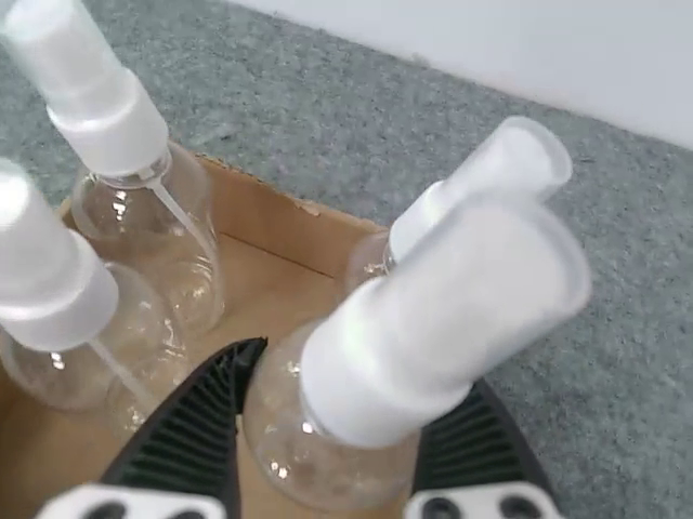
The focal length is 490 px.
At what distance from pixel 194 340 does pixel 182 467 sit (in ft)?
0.679

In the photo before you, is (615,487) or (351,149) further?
(351,149)

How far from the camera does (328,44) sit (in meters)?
0.441

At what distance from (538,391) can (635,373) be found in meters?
0.069

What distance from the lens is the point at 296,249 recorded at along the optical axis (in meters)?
0.302

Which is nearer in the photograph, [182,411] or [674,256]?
[182,411]

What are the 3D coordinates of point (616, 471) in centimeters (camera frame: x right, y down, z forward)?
(15.3, 12.4, 28.7)

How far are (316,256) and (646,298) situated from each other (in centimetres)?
23.6

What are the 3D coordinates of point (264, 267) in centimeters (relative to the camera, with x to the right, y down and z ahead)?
(-5.8, 0.5, 31.1)

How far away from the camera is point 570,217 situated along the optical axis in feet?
1.220

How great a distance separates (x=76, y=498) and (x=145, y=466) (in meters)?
0.012

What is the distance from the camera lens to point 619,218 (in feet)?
1.239

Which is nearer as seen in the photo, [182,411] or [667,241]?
[182,411]

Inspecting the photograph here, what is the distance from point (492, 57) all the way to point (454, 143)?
0.080 meters

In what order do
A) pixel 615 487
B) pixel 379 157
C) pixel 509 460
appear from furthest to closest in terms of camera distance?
pixel 379 157, pixel 615 487, pixel 509 460

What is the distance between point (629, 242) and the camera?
1.206 feet

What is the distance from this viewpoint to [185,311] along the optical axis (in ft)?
0.881

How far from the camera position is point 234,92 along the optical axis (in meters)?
0.409

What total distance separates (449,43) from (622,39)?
0.130m

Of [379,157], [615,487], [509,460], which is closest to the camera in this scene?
[509,460]

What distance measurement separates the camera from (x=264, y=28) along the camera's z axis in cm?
44.1

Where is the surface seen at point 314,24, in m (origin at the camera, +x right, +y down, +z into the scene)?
(-0.036, -0.209, 0.433)

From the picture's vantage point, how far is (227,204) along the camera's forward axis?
29.3 cm
